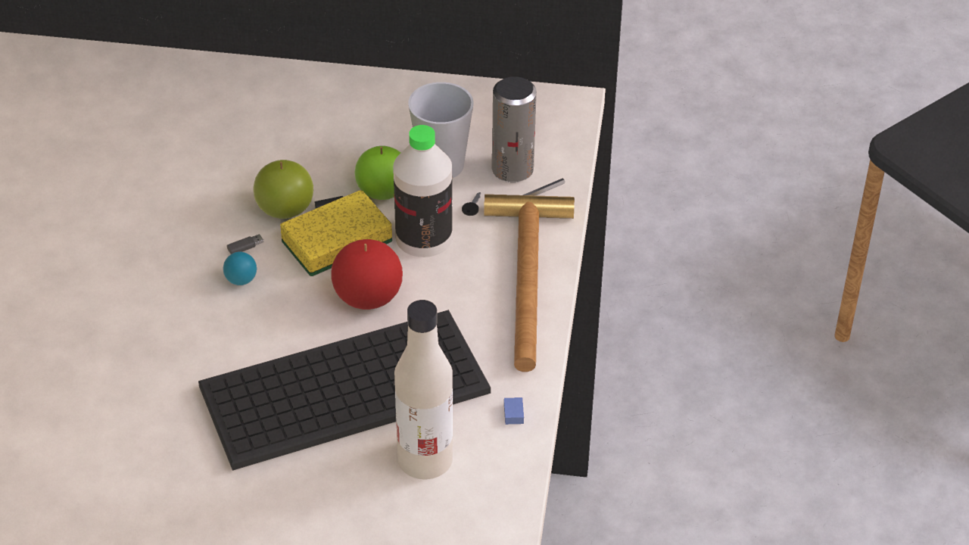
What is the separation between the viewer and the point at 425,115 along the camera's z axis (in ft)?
7.802

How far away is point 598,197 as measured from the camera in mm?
2777

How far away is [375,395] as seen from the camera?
2106 millimetres

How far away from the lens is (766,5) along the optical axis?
4.177 meters

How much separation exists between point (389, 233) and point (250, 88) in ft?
1.153

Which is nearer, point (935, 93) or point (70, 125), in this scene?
point (70, 125)

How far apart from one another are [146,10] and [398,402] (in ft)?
3.017

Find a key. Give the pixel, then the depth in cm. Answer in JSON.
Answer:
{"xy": [472, 206], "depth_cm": 234.5}

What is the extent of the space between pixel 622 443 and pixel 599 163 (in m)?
0.721

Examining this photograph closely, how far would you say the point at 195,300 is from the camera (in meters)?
2.231

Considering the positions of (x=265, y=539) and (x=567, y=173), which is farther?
(x=567, y=173)

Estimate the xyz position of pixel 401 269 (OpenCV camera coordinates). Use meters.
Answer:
(-0.096, -0.003, 2.204)

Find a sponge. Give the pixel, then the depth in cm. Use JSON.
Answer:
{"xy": [334, 230], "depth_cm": 227.3}

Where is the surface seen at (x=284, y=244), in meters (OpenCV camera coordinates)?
(-0.242, -0.034, 2.296)

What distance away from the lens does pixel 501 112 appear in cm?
230.2

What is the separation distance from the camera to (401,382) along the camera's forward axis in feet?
6.402

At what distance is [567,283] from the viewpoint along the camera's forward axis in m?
2.256

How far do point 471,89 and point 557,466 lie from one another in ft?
3.031

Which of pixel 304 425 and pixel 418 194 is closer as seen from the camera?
pixel 304 425
